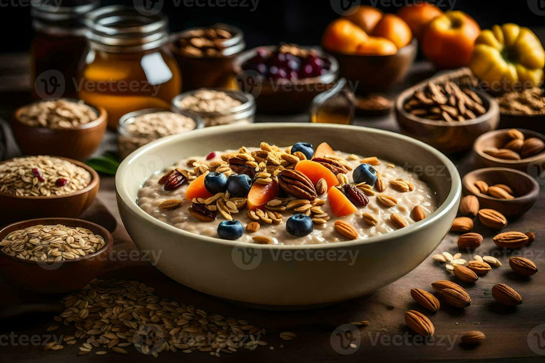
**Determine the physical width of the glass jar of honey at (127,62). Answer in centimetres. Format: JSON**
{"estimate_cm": 8.2}

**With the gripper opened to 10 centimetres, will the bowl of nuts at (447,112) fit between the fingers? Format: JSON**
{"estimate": true}

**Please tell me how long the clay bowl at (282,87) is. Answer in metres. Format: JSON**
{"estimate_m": 0.079}

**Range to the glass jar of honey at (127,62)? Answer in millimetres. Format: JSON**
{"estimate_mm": 731}

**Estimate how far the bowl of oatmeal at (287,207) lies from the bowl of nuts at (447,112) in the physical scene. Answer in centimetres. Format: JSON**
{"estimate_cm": 22.2}

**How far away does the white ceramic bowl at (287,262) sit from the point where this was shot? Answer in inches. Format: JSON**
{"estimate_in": 19.4}

